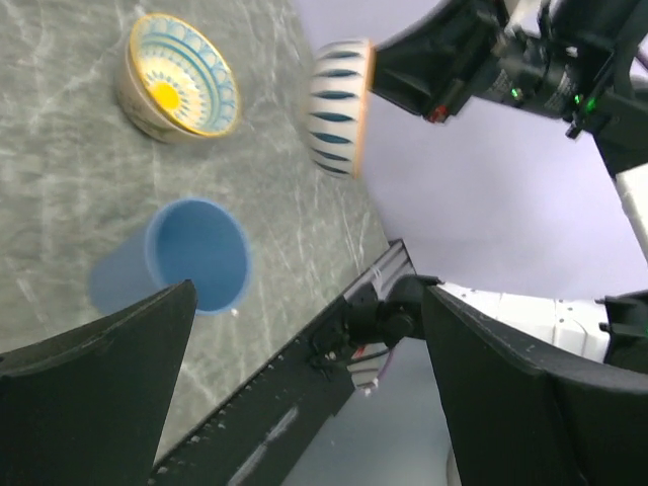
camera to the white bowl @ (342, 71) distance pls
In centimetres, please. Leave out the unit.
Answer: 27.1
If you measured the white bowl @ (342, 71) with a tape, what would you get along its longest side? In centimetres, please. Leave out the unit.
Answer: 9.6
